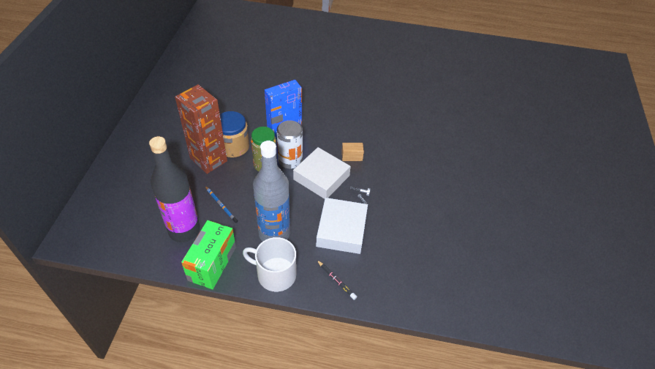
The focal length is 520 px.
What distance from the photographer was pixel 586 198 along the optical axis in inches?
53.46

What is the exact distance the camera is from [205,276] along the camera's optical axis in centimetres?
111.0

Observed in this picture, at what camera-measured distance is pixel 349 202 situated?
4.157 feet

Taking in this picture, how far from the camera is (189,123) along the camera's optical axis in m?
1.25

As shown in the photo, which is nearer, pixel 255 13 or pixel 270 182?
pixel 270 182

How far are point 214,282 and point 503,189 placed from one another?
77.5 cm

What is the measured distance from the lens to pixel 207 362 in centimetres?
164.8

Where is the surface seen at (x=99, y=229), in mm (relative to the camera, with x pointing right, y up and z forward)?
(-547, -108, 1238)

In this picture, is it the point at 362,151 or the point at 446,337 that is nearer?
the point at 446,337

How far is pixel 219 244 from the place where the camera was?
3.701 ft

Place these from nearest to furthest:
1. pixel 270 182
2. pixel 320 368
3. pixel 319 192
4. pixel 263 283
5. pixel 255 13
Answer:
pixel 270 182 < pixel 263 283 < pixel 319 192 < pixel 320 368 < pixel 255 13

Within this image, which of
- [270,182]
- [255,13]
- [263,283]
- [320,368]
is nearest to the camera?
[270,182]

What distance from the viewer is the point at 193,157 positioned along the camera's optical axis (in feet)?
4.48

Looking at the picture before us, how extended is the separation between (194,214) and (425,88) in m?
0.83

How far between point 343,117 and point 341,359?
0.78 m

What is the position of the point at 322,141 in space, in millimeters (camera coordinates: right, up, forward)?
(-13, 120, 1452)

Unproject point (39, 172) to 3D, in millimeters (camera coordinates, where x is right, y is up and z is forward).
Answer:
(-653, 27, 1173)

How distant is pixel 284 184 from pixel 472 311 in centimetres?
49.9

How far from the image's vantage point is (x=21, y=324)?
170.2 centimetres

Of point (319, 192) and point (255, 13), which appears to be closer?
point (319, 192)

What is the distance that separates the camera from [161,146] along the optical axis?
1.01 metres

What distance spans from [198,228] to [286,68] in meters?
0.66

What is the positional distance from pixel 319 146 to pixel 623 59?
1.12 m
